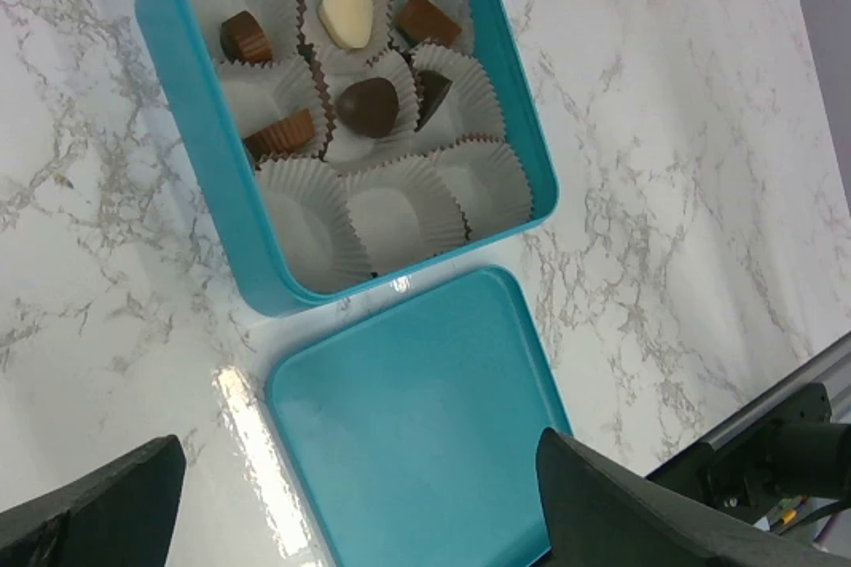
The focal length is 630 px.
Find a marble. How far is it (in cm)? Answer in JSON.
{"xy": [47, 317], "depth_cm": 28.2}
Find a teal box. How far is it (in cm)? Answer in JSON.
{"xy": [182, 59], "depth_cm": 27.8}
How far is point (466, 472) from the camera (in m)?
0.391
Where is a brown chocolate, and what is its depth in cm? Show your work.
Position in the image: (370, 104)
Edges: (368, 80), (368, 136)
Span in the image = 136 - 80 = 56 px
True span ≈ 2.9 cm
Distance = focal length * true span / span in the image = 630 * 2.9 / 56 = 32.6 cm
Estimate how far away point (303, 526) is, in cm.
33.7
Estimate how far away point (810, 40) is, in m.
0.624
